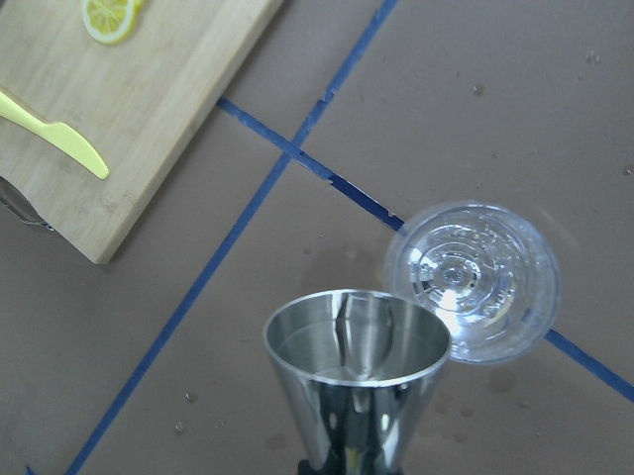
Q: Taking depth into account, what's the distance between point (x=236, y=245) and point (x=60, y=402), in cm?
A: 23.2 centimeters.
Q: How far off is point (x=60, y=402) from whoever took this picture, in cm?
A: 44.1 centimeters.
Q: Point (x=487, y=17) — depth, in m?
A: 0.373 meters.
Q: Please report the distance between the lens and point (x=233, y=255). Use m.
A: 0.411 meters.
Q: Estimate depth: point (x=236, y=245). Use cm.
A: 41.1 centimeters.
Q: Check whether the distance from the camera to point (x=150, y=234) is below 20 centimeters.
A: No.
